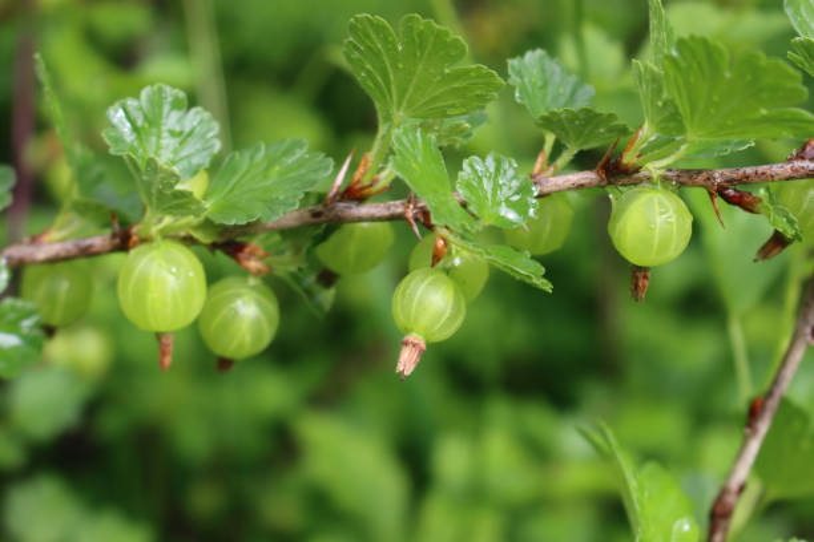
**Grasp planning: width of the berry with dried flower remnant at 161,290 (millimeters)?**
About 14 mm

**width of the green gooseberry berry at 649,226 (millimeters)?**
About 12 mm

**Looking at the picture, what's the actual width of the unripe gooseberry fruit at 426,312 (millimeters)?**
About 11 mm

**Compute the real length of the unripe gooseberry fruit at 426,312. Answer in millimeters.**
About 17 mm

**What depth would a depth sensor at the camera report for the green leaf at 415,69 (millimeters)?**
About 181 mm

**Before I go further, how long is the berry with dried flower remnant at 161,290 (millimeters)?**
About 21 mm

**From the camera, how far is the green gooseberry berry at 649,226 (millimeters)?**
About 177 mm

